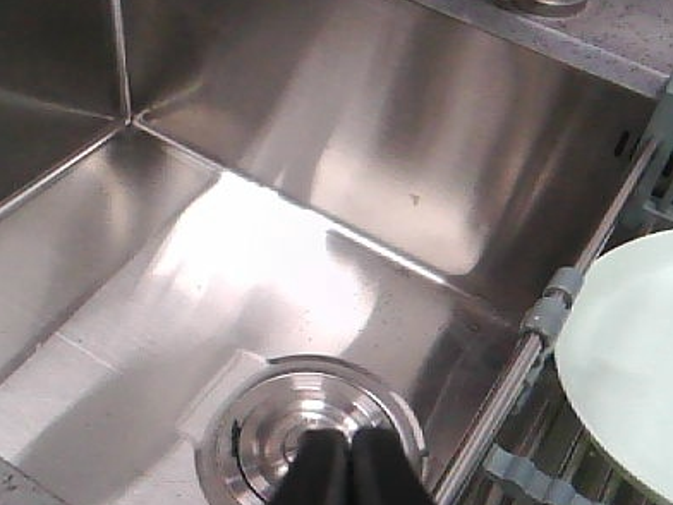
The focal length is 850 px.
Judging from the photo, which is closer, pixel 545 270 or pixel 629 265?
pixel 629 265

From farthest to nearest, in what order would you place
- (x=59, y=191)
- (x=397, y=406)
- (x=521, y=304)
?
(x=59, y=191), (x=521, y=304), (x=397, y=406)

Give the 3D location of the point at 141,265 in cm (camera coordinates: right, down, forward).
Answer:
(-13.3, 0.9, 58.6)

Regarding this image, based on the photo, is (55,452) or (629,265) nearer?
(629,265)

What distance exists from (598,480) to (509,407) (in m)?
0.073

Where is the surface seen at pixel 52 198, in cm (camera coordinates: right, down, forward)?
(-20.4, -3.9, 61.8)

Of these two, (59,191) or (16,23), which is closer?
(16,23)

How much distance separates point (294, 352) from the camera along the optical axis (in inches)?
21.61

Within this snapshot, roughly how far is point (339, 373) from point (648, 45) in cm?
26.3

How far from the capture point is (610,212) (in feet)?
1.295

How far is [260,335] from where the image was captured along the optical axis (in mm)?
556

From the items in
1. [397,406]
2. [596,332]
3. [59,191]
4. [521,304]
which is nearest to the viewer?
[596,332]

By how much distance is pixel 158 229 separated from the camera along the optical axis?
2.003 ft

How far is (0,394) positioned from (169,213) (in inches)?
7.05

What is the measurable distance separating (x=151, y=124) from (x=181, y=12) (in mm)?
110

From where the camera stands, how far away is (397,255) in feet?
1.992

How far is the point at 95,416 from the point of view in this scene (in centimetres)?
50.1

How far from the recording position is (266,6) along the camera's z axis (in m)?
0.547

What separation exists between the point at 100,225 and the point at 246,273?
0.362ft

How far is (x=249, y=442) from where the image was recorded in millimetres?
505

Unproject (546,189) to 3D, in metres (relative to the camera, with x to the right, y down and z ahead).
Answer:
(0.126, -0.038, 0.508)

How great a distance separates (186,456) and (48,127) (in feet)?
0.877

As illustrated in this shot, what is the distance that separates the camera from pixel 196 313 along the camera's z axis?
0.562 metres
